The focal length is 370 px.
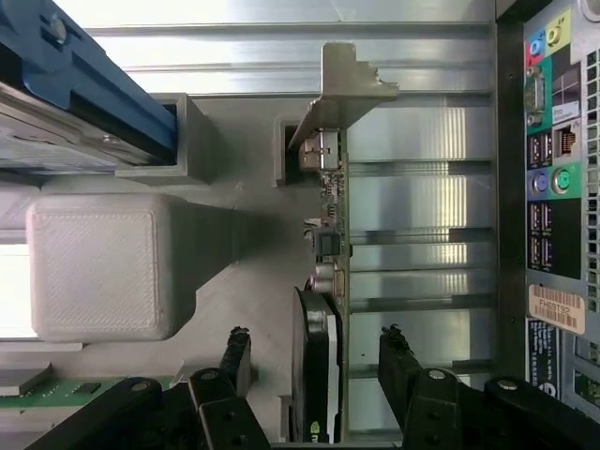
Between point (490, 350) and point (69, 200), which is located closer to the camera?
point (69, 200)

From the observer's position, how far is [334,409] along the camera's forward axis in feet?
0.445

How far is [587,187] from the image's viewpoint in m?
0.159

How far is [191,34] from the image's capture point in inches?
8.26

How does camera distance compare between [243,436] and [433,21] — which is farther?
[433,21]

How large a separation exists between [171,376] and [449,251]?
176 millimetres

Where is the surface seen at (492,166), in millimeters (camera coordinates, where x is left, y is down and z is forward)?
(-108, -35, 205)

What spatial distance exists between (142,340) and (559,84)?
0.204m

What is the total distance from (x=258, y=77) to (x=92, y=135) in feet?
0.393

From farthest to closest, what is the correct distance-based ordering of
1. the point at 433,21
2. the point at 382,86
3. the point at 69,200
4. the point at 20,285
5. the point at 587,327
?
the point at 433,21, the point at 20,285, the point at 587,327, the point at 382,86, the point at 69,200

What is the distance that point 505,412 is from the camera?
0.290 ft

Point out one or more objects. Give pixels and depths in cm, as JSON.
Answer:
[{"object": "gpu", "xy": [335, 235], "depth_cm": 13.9}]

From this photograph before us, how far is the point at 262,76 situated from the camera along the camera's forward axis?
0.693ft

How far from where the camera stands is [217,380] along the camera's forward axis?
0.099 metres

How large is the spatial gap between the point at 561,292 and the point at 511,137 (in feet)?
0.274

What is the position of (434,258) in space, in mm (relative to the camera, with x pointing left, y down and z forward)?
(-80, 17, 217)

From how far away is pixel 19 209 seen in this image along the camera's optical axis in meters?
0.202

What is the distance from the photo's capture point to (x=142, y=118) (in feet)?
0.444
